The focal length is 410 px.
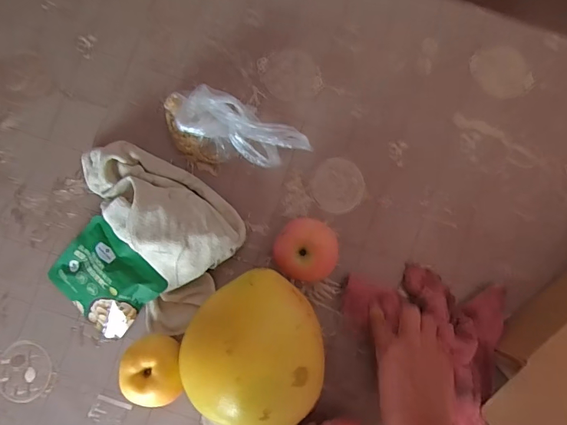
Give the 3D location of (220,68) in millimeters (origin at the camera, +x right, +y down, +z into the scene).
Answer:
(-80, -184, 529)

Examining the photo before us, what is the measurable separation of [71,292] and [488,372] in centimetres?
49.4

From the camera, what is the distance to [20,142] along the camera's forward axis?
1.656 feet

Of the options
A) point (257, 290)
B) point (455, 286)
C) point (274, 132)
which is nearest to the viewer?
point (257, 290)

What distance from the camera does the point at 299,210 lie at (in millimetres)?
521

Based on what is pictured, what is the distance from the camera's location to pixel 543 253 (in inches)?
20.52

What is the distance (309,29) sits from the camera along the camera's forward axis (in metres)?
0.540

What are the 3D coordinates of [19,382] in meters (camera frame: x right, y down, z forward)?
(-0.314, 0.202, 0.491)

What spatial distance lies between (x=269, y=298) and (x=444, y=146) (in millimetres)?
307

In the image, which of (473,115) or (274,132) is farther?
(473,115)

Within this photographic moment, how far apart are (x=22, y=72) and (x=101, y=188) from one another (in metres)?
0.183

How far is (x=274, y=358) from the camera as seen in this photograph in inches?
14.66

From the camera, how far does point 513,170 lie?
531mm

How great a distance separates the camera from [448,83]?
53.7 cm

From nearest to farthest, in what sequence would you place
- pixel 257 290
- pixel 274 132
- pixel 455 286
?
pixel 257 290, pixel 274 132, pixel 455 286

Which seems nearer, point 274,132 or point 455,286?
point 274,132

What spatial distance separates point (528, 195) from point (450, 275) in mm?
147

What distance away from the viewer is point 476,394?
0.456 meters

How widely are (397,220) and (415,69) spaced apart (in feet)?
0.650

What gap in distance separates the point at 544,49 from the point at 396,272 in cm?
36.1

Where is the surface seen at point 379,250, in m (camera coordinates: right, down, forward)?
(0.120, 0.047, 0.517)

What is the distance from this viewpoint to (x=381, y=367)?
0.428 m

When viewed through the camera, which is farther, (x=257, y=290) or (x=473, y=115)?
(x=473, y=115)
